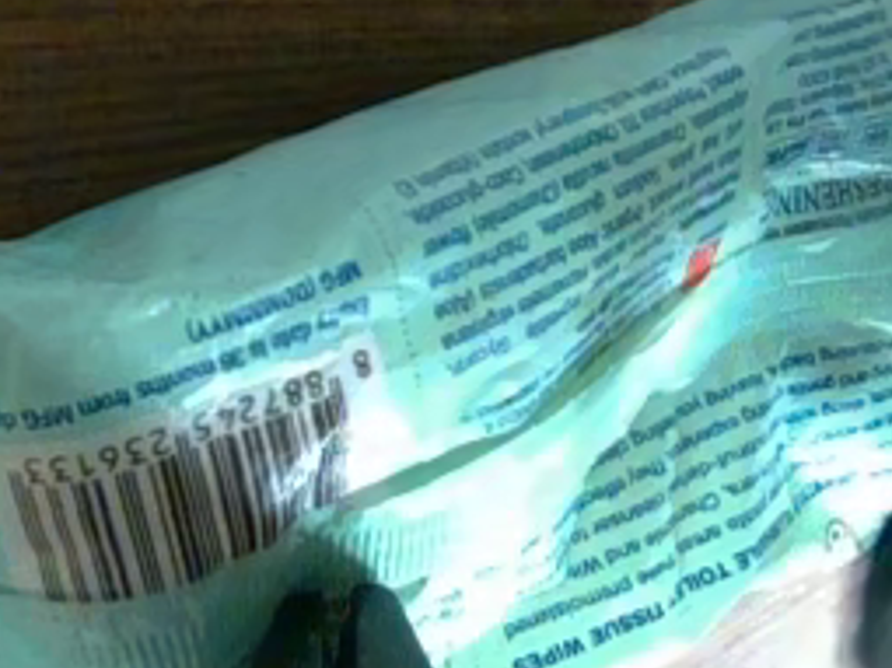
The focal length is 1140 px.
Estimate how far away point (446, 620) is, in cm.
10.4
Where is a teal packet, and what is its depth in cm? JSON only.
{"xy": [491, 354], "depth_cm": 9.8}
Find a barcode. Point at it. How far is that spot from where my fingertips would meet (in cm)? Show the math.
Where the fingertips would meet: at (335, 647), depth ≈ 9.5 cm
Barcode: at (141, 526), depth ≈ 8.6 cm
Forward = object depth − fingertip depth = 8.6 − 9.5 = -0.9 cm
Right of the fingertips ≈ -1.4 cm
Down from the fingertips ≈ -1.3 cm
Total distance = √(forward² + right² + down²) = √((-0.9)² + (-1.4)² + (-1.3)²) = 2.1 cm
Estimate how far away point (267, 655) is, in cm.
8.0
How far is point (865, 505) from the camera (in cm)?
12.7
